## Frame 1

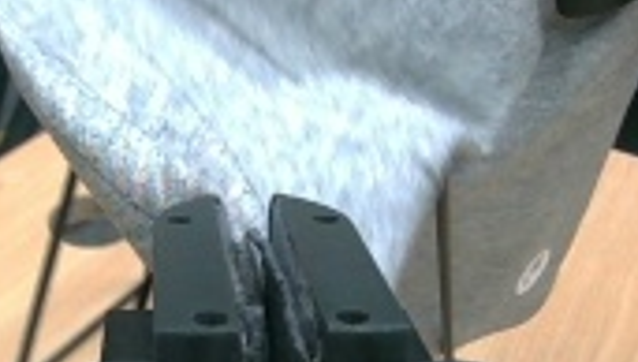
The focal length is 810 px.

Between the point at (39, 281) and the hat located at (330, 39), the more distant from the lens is the point at (39, 281).
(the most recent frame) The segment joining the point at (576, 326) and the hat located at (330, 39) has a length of 28 cm.
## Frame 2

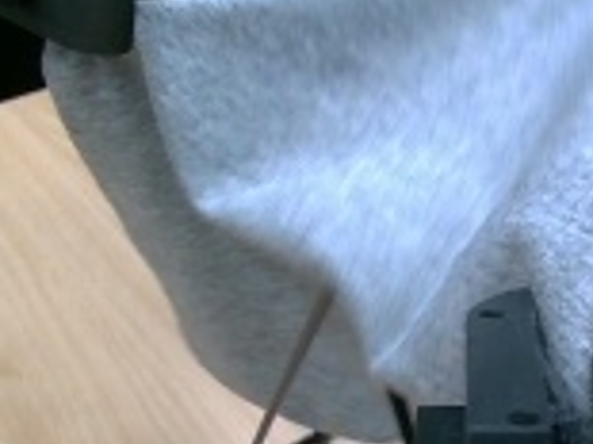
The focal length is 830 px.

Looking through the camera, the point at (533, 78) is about 16 cm away.
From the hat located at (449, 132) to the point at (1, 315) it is 31 cm.
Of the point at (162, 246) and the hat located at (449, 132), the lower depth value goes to the hat located at (449, 132).
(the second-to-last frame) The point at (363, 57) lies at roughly 18 cm from the camera.
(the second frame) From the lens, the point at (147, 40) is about 19 cm away.
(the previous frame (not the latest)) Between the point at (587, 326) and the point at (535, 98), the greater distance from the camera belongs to the point at (587, 326).
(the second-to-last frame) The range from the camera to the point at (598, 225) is 49 cm.
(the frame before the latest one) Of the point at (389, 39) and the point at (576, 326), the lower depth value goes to the point at (389, 39).
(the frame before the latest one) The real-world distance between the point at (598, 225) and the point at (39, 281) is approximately 31 cm.
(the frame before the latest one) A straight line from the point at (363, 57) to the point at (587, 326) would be 28 cm long.
